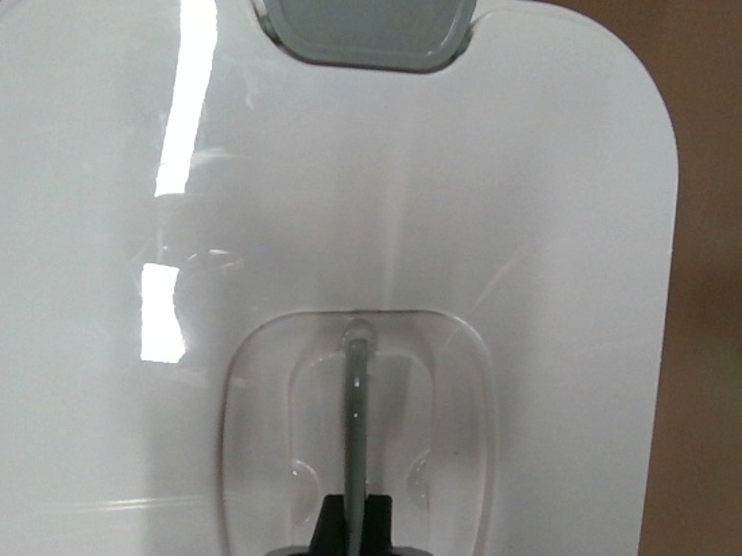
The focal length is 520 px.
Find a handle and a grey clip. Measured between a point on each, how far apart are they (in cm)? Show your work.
Handle: at (358, 392), depth ≈ 20.6 cm
Grey clip: at (363, 26), depth ≈ 19.1 cm
Difference in the image plane ≈ 13.6 cm
Depth difference = 20.6 − 19.1 = 1.5 cm
Total distance = √(difference in the image plane² + depth difference²) = √(13.6² + 1.5²) = 13.7 cm
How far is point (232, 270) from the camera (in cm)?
20.4
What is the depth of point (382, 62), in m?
0.195
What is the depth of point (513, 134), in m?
0.210
